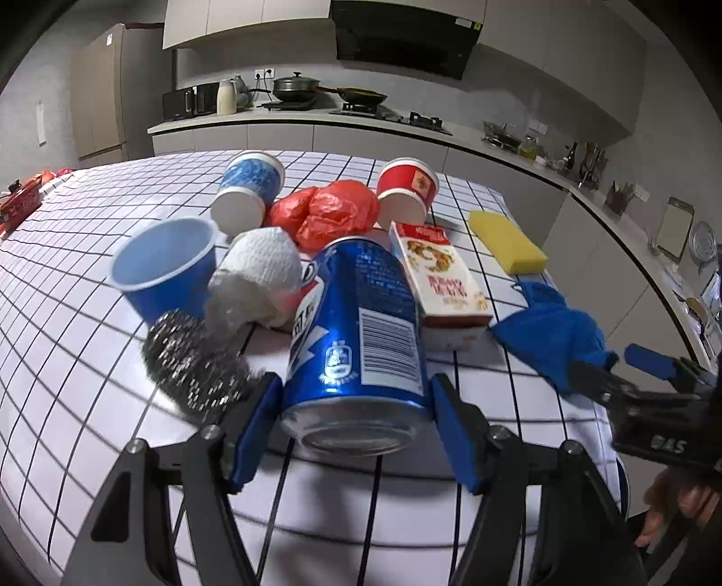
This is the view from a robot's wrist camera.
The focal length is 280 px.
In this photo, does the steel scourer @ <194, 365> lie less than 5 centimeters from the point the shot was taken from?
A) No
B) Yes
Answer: A) No
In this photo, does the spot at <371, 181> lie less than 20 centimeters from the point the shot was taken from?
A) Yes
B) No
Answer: B) No
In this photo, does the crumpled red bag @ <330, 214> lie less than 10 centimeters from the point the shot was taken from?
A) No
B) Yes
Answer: A) No
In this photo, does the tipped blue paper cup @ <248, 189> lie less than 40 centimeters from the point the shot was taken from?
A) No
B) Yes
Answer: B) Yes
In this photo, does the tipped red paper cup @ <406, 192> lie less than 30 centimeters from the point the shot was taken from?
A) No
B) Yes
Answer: B) Yes
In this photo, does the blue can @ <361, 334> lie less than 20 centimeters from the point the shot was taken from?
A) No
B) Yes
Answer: B) Yes
